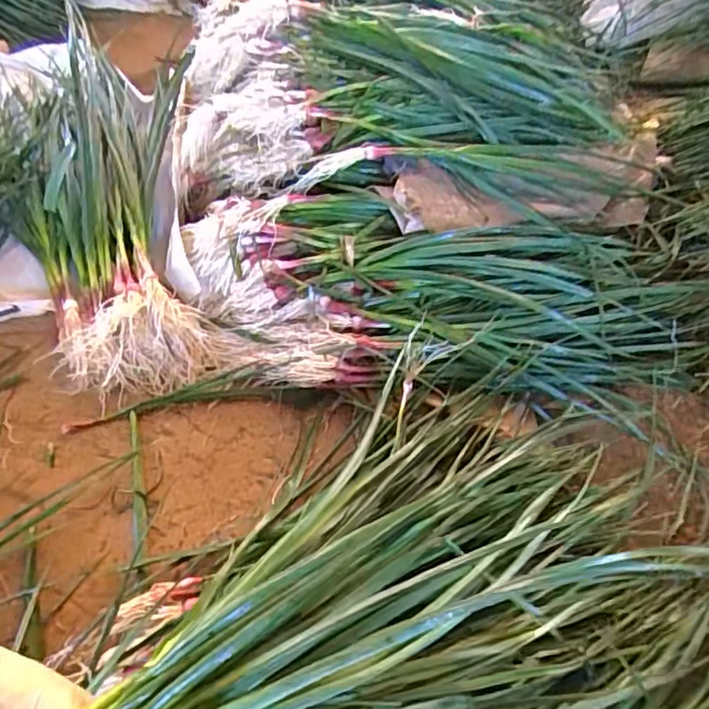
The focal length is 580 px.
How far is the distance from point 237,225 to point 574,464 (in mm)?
458

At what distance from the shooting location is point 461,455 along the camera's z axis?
0.591 m

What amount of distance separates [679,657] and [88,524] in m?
0.541

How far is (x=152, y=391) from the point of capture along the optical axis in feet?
2.165

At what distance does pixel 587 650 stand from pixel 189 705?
328 mm

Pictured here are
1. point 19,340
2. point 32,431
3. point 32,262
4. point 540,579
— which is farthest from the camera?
point 32,262

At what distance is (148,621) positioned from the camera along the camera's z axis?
487 millimetres

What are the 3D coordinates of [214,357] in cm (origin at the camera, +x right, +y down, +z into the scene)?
(-16.1, 0.3, 67.3)

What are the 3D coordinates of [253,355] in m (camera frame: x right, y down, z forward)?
(-0.115, 0.001, 0.666)

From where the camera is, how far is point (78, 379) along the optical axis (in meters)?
0.661

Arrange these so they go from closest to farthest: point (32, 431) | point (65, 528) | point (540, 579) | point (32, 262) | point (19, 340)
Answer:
point (540, 579) → point (65, 528) → point (32, 431) → point (19, 340) → point (32, 262)

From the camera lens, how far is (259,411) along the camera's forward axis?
2.150ft

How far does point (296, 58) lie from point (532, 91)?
31.2cm

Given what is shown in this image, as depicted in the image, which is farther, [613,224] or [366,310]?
[613,224]

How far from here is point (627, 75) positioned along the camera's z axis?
42.14 inches

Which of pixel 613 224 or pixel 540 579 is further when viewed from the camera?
pixel 613 224

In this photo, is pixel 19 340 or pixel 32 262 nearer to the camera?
pixel 19 340

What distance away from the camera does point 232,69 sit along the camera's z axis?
0.779 m

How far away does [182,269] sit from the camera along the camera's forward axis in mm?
698

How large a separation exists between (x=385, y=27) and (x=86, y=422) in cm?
60.8

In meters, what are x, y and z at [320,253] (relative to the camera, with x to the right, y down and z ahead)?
(-0.040, -0.119, 0.686)

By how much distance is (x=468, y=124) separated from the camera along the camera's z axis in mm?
739

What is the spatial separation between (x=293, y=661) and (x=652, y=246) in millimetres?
705
